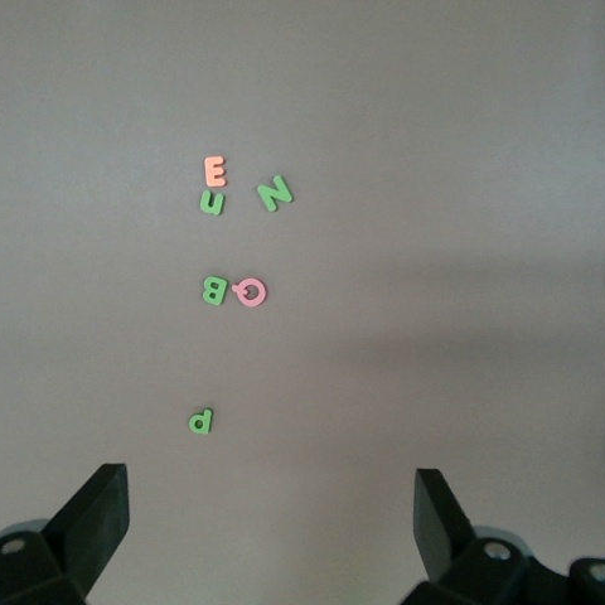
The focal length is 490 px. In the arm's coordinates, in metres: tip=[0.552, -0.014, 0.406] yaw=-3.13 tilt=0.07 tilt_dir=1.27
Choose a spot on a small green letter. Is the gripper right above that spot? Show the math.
Small green letter: at (216, 286)
Going straight down, the gripper lands at: (301, 308)
Offset right in the image ≈ -0.098 m
Offset up in the image ≈ 0.028 m
Image right, in the arm's axes = (cos(yaw), sin(yaw)) = (cos(-3.13), sin(-3.13)) = (-1.000, -0.012)
Image up, in the arm's axes = (-sin(yaw), cos(yaw)) = (0.012, -1.000)
Move = offset right × image right + offset up × image up = -0.098 × (-1.000, -0.012) + 0.028 × (0.012, -1.000) = (0.098, -0.027) m
New position = tip + move = (0.552, -0.014) + (0.098, -0.027) = (0.650, -0.041) m
Distance to move = √(0.098² + (-0.027)²) = 0.102 m
Lined up (within 0.02 m)? 0.102 ≥ 0.02, so no
